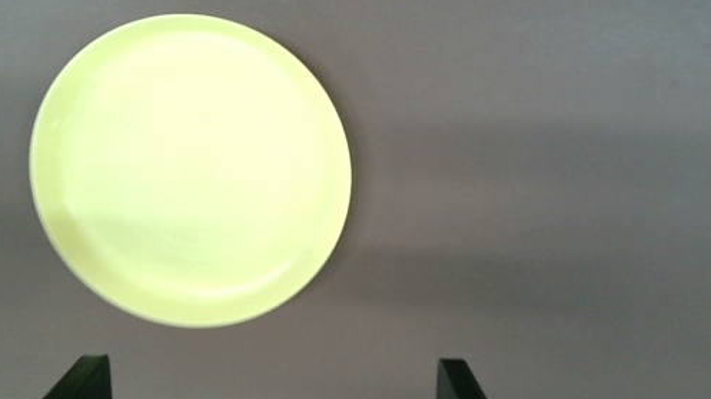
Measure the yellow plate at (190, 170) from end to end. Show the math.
Physical size: about 18.8 cm
Edge pixels: (29, 170), (351, 170)
Size in pixels = 351 - 29 = 322 px
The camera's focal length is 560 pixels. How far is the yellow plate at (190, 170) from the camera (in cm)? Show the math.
Depth = focal length * physical size / size in pixels = 560 * 18.8 / 322 = 32.7 cm
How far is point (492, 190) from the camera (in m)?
0.335
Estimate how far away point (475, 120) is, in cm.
32.8
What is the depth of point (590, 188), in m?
0.334
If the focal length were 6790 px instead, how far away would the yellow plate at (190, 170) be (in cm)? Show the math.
Depth = focal length * physical size / size in pixels = 6790 * 18.8 / 322 = 396.4 cm
